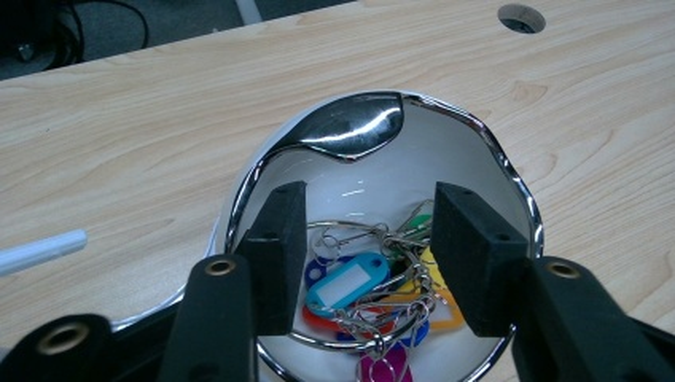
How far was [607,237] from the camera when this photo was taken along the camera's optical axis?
239 mm

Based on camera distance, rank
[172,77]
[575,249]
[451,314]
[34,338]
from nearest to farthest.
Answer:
[34,338], [451,314], [575,249], [172,77]

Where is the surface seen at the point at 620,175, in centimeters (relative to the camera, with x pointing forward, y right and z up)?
(26.4, 21.8, 1.2)

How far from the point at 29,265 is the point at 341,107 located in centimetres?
10.9

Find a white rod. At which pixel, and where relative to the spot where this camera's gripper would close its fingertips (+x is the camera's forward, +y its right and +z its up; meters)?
(39, 253), offset (-0.013, -0.097, -0.011)

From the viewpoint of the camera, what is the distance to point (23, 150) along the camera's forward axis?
24.7 cm

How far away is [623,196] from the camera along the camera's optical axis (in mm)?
256

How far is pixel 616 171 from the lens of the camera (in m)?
0.266

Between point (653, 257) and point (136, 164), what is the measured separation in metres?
0.366

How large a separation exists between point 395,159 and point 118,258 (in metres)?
0.181

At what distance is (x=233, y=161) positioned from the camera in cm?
25.4

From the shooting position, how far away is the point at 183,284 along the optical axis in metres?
0.210

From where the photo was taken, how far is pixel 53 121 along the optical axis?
0.261 m

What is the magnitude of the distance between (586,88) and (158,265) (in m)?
0.377

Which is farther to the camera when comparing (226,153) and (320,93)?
(320,93)

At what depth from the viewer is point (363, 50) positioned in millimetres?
318

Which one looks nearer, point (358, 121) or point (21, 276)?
point (358, 121)

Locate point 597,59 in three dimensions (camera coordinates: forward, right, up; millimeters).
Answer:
(330, 250, 127)
